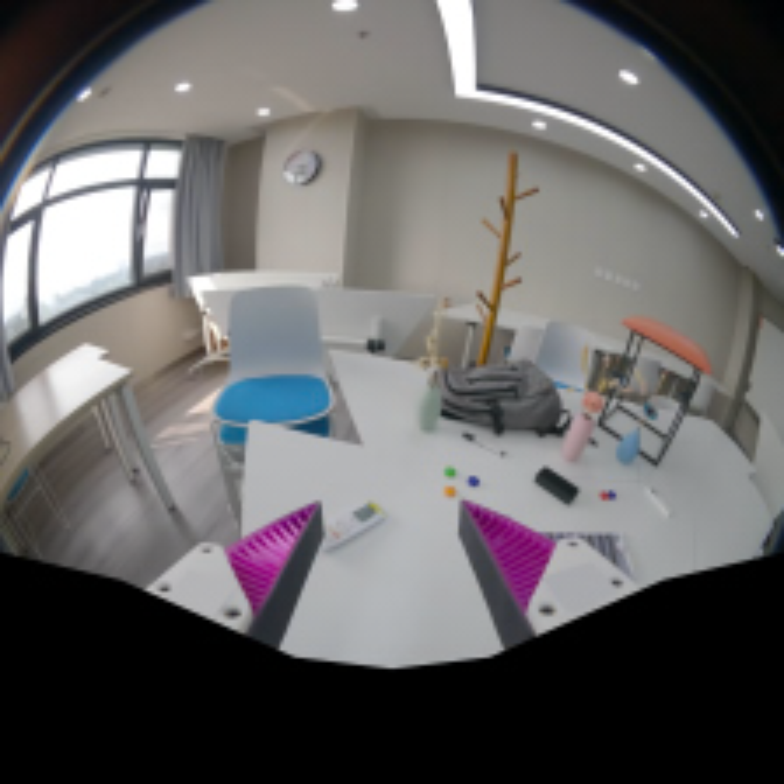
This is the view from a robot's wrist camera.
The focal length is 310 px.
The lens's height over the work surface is 0.53 metres.
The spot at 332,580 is 0.00 metres above the work surface.
